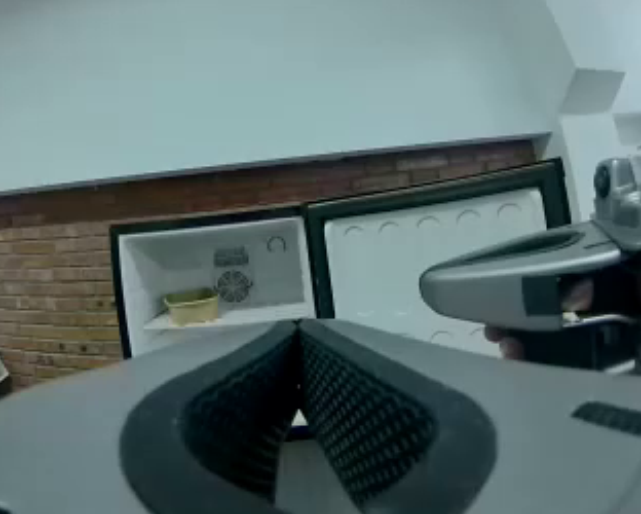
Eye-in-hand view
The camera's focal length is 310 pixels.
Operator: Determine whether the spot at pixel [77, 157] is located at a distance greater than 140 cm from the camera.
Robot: no
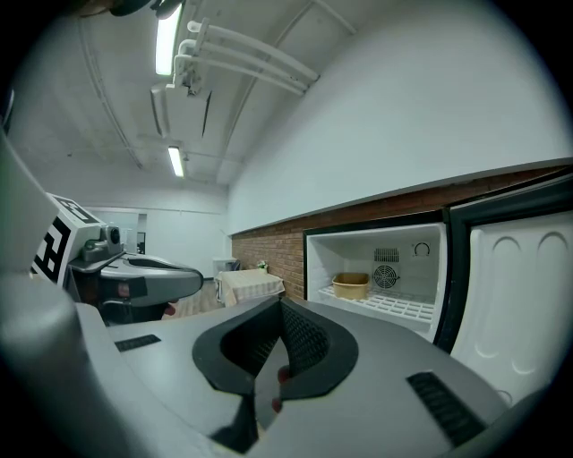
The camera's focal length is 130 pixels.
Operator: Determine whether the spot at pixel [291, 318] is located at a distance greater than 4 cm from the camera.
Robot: yes
